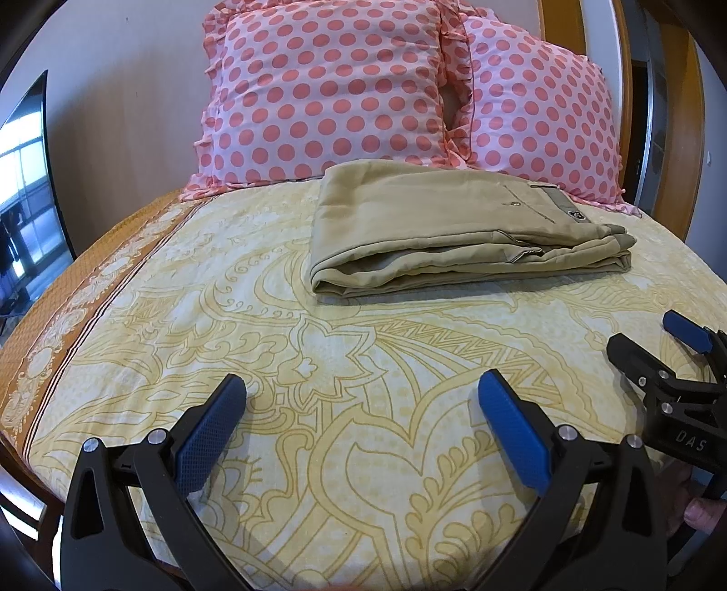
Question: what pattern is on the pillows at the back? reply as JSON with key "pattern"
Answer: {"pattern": "polka dots"}

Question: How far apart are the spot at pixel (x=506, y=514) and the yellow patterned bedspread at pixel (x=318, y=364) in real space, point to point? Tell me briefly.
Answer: About 0.10 metres apart.

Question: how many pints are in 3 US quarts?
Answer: There are 6 US pints in 3 US quarts.

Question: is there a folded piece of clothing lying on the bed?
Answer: Yes, a folded tan garment is lying on the bed.

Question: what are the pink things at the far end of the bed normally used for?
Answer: resting your head on

